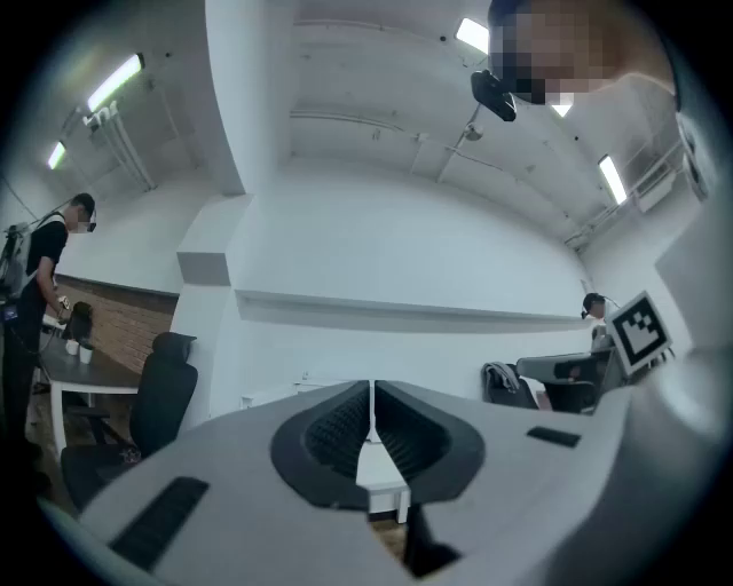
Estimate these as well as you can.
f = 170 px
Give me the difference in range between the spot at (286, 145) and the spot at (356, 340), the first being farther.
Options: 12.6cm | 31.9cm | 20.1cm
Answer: 31.9cm
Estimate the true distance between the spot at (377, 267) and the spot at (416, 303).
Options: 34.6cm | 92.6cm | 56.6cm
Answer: 34.6cm
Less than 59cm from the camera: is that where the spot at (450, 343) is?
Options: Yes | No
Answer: No
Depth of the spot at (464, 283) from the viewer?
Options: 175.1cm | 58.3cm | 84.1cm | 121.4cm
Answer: 121.4cm
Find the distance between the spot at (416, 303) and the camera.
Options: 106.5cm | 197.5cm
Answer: 106.5cm
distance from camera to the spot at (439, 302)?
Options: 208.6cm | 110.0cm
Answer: 110.0cm
